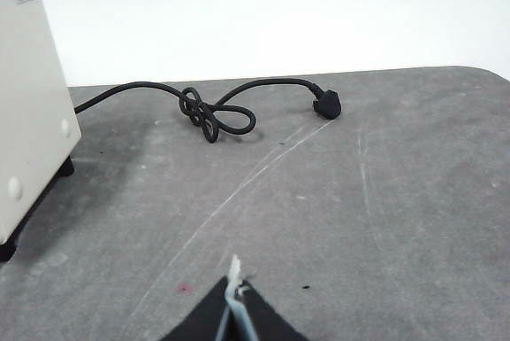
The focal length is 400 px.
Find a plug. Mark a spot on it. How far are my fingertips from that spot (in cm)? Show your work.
Where the fingertips would meet: pixel (233, 286), depth: about 13.4 cm
Plug: pixel (328, 105), depth: about 51.6 cm
Forward = object depth - fingertip depth = 51.6 - 13.4 = 38.2 cm
Right of the fingertips: about 12.2 cm
Down from the fingertips: about -16.0 cm
Straight-line distance = sqrt(forward^2 + right^2 + down^2) = sqrt(38.2^2 + 12.2^2 + (-16.0)^2) = 43.2 cm
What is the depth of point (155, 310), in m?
0.276
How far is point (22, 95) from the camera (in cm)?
32.4
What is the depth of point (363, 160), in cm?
43.3
